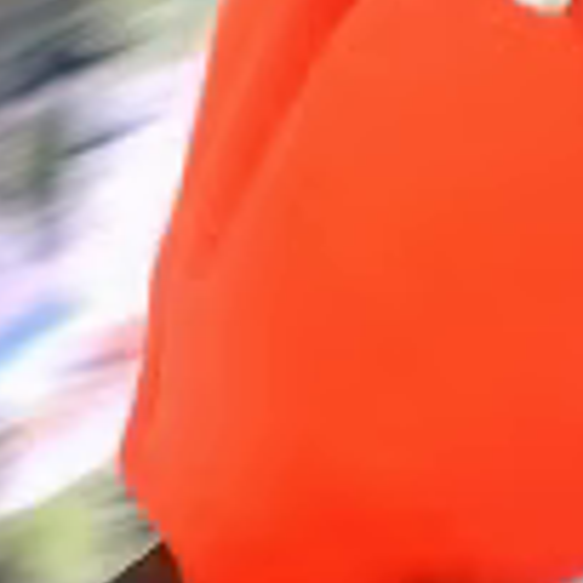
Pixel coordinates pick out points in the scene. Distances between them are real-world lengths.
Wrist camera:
Input: How far would I have to move to get from point (128, 540) to point (31, 471) in a straight line?
Output: approx. 0.051m
Input: what is distance of point (88, 328) to the camera
Output: approx. 0.483m
Input: camera to point (31, 471) distance pls
Output: approx. 0.487m
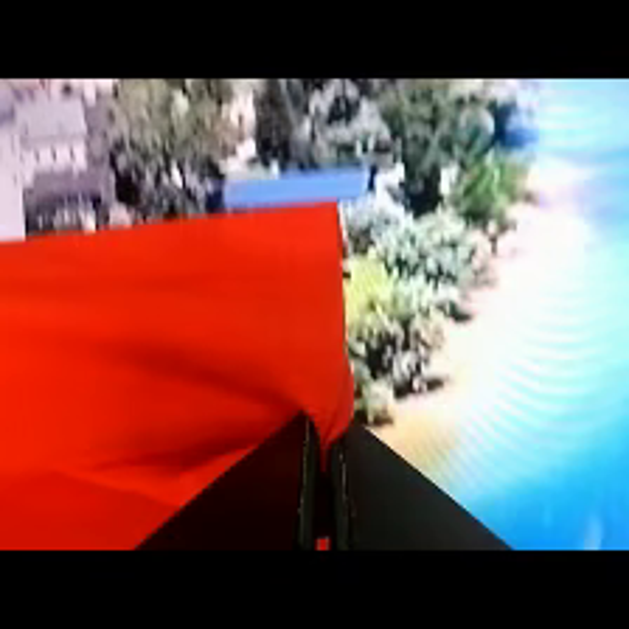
Input: How far would I have to move to get from point (189, 518) to point (621, 265) in a straight line?
Output: approx. 0.158m
Input: what is distance of point (408, 523) to the camera
Output: approx. 0.110m
Input: camera to point (405, 492) distance pls
Output: approx. 0.122m
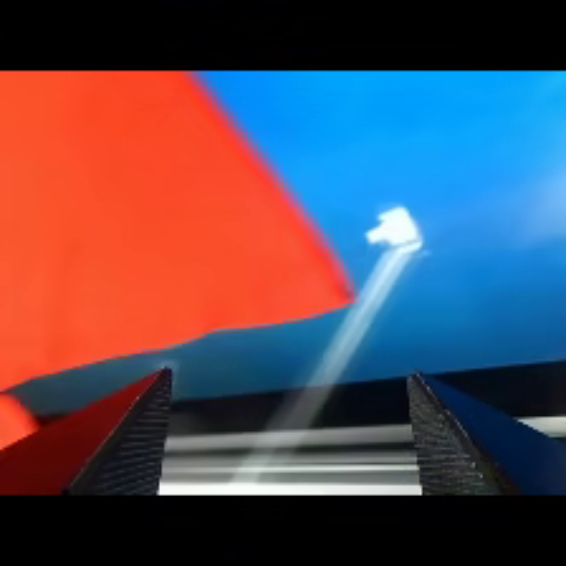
Input: How far would I have to move to get from point (385, 360) to point (397, 173) in a straight line?
Output: approx. 0.100m
Input: what is distance of point (397, 173) to the camera
Output: approx. 0.251m
Input: camera to point (312, 94) distance pls
Output: approx. 0.250m
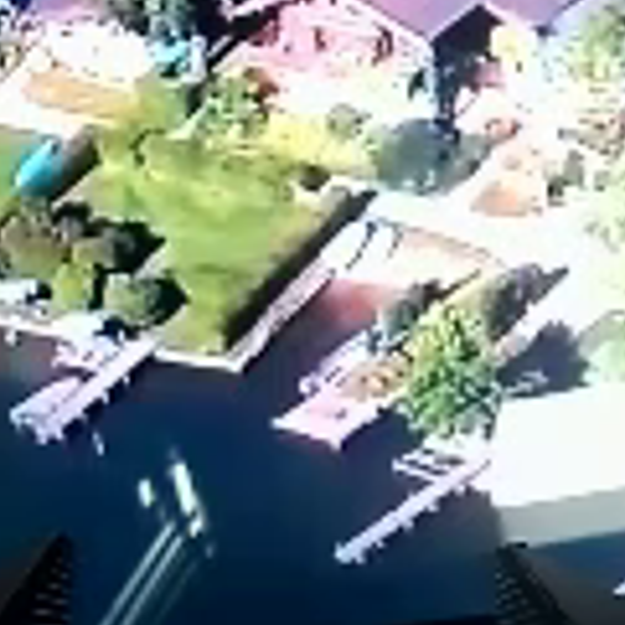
Input: How far would I have to move to get from point (95, 612) to point (369, 364) in a straight line?
Output: approx. 0.128m
Input: what is distance of point (488, 581) to the camera
Output: approx. 0.387m
Input: camera to point (369, 364) distance pls
Output: approx. 0.375m
